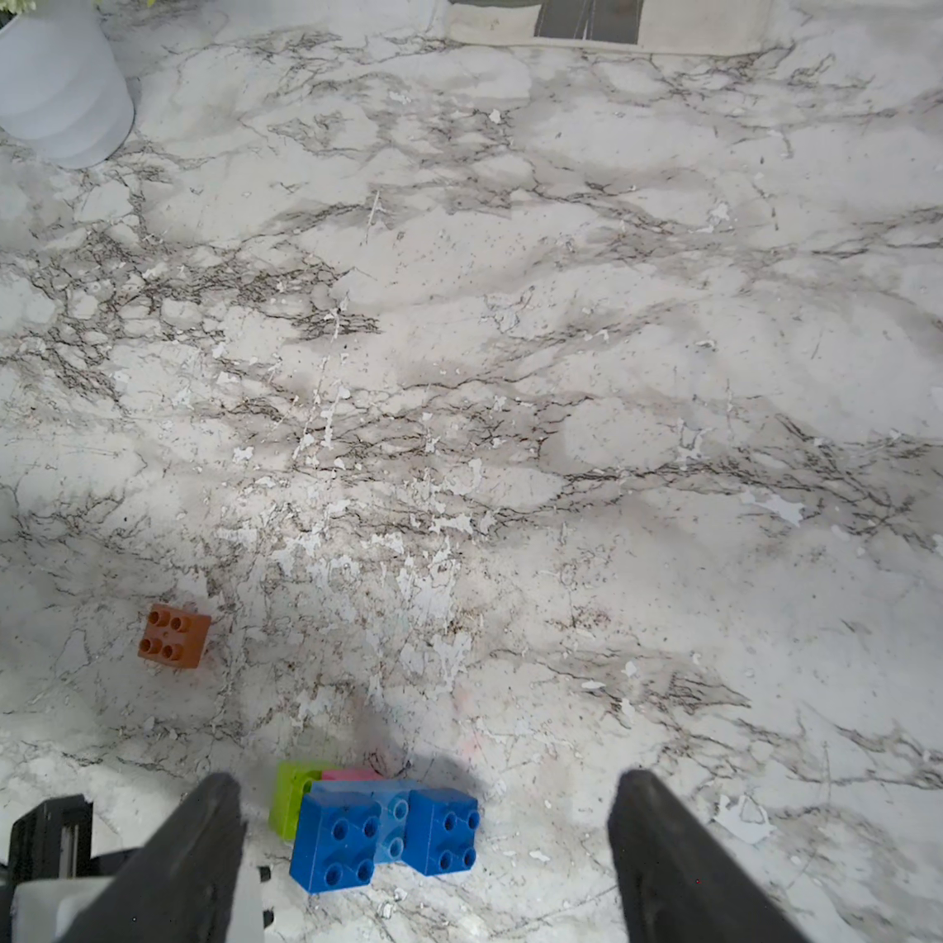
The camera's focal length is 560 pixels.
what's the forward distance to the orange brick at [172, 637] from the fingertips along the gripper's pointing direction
Something like 0.206 m.

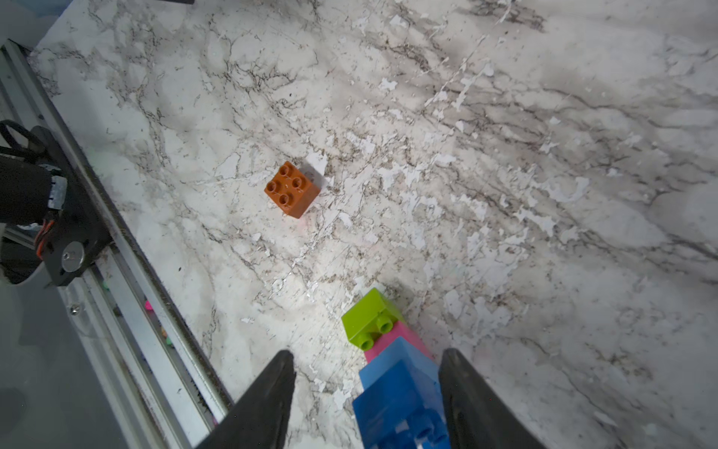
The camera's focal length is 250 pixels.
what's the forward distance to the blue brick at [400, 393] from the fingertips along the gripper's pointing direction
Something like 0.005 m.

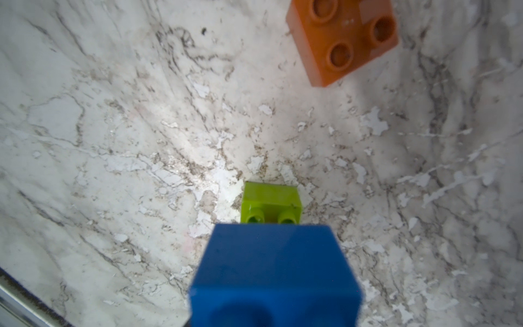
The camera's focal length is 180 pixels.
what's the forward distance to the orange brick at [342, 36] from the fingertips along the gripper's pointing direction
Something like 0.019 m.

